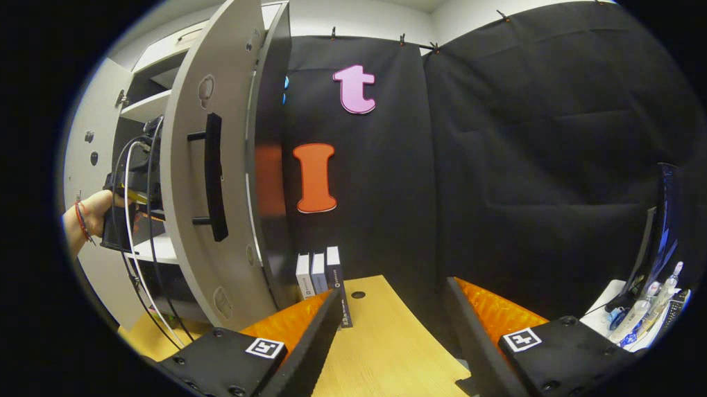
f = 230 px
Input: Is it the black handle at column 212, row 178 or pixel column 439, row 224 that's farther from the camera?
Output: Pixel column 439, row 224.
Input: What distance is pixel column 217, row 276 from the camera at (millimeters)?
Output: 228 millimeters.
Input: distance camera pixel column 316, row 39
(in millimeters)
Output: 874 millimeters.
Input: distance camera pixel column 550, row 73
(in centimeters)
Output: 43.8 centimeters.
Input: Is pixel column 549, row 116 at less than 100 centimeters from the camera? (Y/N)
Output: Y.
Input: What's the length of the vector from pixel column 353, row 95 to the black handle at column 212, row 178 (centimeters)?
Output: 93.0 centimeters.
